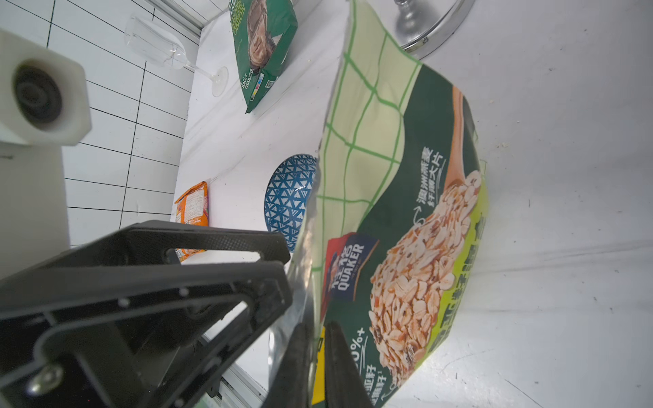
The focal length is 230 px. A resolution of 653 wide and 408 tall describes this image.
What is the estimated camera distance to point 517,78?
0.22 meters

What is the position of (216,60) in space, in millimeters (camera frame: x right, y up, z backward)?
(-266, 350, -596)

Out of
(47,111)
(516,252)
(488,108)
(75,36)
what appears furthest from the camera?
(75,36)

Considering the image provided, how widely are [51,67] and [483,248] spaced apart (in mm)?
294

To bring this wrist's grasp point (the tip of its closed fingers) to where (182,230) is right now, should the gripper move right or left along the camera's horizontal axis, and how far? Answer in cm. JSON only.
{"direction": "left", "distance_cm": 6.8}

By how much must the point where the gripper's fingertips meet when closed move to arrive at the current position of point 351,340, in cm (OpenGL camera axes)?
(1.7, -1.7, -2.6)

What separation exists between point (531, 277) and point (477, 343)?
0.07m

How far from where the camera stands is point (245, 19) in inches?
16.22

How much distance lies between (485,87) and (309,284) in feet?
0.88

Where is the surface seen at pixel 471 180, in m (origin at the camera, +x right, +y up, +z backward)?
(0.102, 0.015, -0.151)

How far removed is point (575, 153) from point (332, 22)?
1.163ft

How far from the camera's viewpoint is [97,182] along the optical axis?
54.4cm

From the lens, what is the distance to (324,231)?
0.09m

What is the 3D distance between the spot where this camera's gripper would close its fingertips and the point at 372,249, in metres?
0.04

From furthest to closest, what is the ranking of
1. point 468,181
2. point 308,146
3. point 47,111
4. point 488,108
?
point 308,146 > point 488,108 > point 468,181 > point 47,111

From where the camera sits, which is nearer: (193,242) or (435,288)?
(193,242)

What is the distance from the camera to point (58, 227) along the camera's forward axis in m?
0.09

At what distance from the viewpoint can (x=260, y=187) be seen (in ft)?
1.40

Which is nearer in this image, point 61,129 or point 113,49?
point 61,129

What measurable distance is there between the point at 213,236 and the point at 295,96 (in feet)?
1.14

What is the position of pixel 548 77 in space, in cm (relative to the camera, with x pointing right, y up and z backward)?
(20.8, 10.7, -20.5)

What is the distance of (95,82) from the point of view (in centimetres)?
52.8

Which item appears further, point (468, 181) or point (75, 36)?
point (75, 36)

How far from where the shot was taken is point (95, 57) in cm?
52.6

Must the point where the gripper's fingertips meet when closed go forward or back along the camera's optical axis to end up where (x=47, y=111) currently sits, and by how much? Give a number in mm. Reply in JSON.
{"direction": "back", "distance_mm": 23}

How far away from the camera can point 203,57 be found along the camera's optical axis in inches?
25.35

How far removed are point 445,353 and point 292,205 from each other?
0.22m
